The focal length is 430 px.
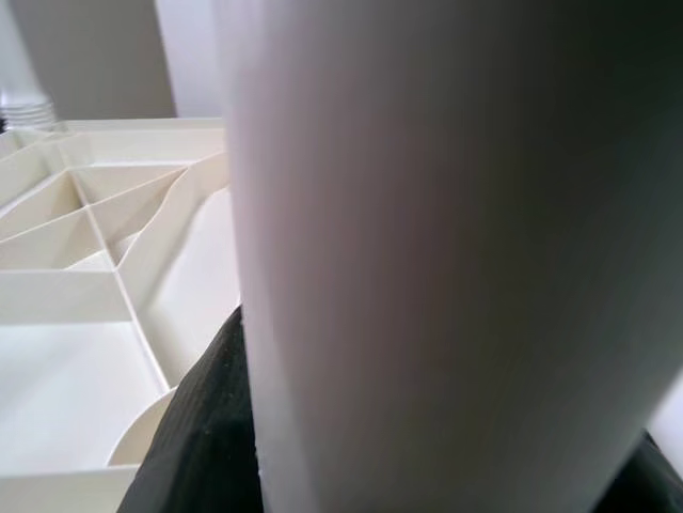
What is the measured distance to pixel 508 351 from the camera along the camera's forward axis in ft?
0.221

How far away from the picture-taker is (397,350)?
0.228ft

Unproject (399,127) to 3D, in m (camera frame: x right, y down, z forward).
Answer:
(0.008, -0.018, 0.062)

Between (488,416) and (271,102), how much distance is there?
63 millimetres

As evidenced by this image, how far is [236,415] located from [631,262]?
66mm

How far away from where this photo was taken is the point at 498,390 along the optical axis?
0.070 metres

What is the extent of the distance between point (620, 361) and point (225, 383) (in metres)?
0.066

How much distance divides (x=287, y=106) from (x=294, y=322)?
36 millimetres

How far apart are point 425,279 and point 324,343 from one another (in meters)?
0.021

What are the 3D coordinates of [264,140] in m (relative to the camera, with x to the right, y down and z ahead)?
(-0.013, -0.018, 0.072)

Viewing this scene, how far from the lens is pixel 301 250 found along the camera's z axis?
7.3 centimetres

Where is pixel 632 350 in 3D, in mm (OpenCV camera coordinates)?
(48, 16, 71)

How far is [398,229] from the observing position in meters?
0.065

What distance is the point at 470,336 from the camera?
6.7 centimetres

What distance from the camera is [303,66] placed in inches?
2.57

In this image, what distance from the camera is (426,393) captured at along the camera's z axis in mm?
71

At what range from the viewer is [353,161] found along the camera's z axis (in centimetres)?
6.6
